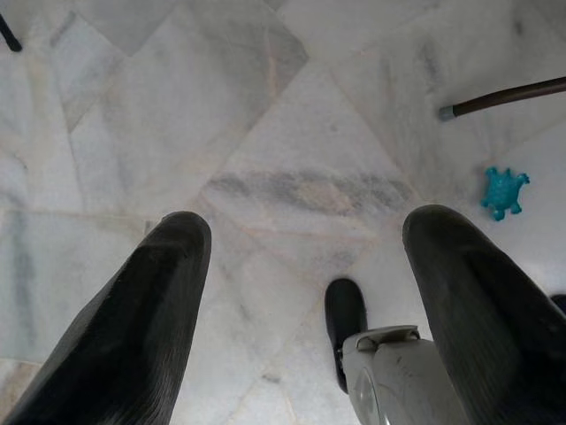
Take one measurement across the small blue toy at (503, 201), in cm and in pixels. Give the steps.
True span ≈ 8.8 cm
Opposite edges: (501, 219), (508, 168)
Span in pixels = sqrt((508 - 501)^2 + (219 - 168)^2) = 51 px
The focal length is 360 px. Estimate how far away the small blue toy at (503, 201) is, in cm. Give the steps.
Depth = focal length * true span / span in pixels = 360 * 8.8 / 51 = 62.1 cm
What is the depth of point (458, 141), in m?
0.65
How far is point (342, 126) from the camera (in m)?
0.68
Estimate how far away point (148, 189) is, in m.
0.72
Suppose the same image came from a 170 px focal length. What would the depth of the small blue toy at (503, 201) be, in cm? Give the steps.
Depth = focal length * true span / span in pixels = 170 * 8.8 / 51 = 29.3 cm
